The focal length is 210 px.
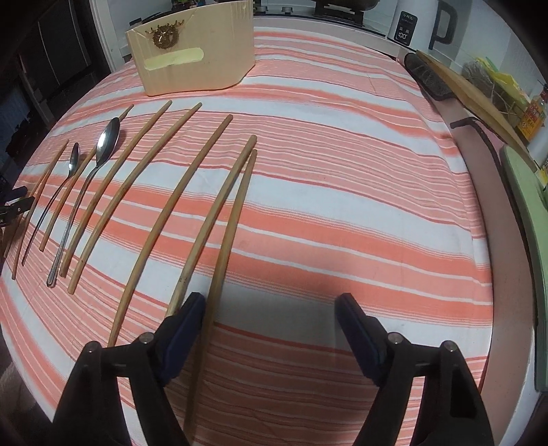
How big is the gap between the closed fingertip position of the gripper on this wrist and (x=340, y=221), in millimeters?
66

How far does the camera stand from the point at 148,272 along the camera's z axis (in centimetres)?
12.3

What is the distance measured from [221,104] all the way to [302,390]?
0.881ft

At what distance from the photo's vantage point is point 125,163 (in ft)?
0.543

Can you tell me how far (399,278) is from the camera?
0.118 meters

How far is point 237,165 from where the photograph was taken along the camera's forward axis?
159 millimetres

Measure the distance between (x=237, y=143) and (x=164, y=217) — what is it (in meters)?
0.088

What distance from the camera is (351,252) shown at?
12.8 centimetres

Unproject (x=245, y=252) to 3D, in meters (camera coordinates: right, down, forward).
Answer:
(-0.015, 0.010, 0.130)

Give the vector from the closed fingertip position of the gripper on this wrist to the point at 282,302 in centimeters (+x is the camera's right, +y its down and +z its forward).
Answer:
(0.6, 0.1, -1.2)

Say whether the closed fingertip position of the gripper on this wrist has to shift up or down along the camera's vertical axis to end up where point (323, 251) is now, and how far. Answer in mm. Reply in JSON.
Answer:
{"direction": "up", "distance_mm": 27}

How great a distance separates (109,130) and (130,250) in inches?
6.36

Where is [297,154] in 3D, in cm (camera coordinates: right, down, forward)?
(2.2, -6.8, 16.4)

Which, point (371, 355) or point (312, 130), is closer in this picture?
point (371, 355)

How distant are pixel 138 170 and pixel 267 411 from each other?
21.1 cm

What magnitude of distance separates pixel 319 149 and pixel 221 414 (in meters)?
0.206

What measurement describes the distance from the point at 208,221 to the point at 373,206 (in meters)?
0.119

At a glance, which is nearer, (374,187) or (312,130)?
(374,187)

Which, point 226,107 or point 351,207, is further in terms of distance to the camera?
point 226,107

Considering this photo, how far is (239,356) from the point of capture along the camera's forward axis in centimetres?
10.3

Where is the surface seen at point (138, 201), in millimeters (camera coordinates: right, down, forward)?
(-108, -29, 147)

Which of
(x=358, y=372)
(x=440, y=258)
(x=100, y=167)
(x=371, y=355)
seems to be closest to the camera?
(x=371, y=355)

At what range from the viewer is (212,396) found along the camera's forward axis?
0.091 m

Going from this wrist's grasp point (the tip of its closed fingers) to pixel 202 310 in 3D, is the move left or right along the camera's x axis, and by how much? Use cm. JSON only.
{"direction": "left", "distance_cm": 3.9}

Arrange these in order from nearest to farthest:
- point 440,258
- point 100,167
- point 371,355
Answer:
point 371,355, point 440,258, point 100,167

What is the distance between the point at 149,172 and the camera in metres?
0.159

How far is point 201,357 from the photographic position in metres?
0.102
